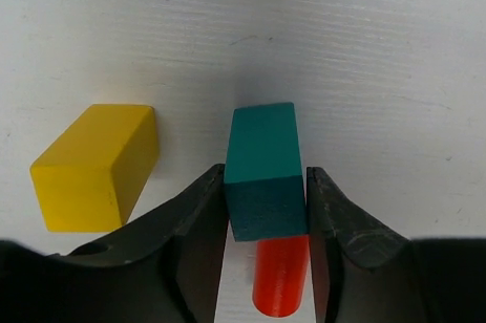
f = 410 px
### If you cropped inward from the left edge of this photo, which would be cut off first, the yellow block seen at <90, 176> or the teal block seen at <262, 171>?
the yellow block

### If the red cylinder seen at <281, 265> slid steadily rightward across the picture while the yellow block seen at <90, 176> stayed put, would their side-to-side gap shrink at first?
no

